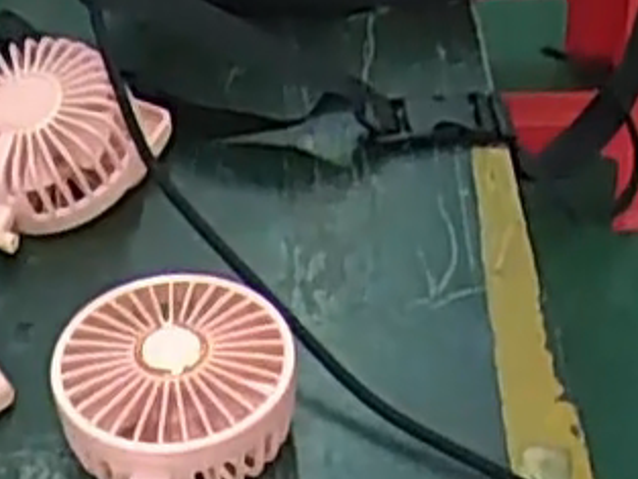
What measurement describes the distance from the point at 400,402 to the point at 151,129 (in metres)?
0.202

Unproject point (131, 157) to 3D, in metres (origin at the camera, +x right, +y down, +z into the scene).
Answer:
(-0.084, -0.036, 0.569)

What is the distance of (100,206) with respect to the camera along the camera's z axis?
1.888ft

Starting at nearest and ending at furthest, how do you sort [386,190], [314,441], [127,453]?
1. [127,453]
2. [314,441]
3. [386,190]

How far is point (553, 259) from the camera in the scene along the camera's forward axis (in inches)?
66.82

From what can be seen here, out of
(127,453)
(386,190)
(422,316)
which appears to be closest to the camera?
(127,453)

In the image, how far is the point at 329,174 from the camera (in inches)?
24.61

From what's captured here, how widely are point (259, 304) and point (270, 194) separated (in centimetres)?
13.2

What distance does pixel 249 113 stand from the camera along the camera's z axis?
2.055 feet

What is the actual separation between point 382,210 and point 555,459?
159mm

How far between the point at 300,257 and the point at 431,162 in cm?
9.4

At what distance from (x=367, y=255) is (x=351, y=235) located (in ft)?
0.055

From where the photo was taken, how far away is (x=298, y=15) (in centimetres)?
72.3

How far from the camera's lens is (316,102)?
24.60 inches

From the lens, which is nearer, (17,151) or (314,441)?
(314,441)

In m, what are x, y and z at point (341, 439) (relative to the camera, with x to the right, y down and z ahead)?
(0.009, 0.077, 0.491)

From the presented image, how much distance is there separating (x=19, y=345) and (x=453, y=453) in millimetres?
187

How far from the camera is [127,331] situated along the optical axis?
0.470 metres

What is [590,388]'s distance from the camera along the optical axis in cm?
155.0

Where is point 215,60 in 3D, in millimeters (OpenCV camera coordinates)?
(-50, -85, 610)

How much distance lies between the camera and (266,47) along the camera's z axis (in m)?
0.639

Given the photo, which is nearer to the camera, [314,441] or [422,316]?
[314,441]
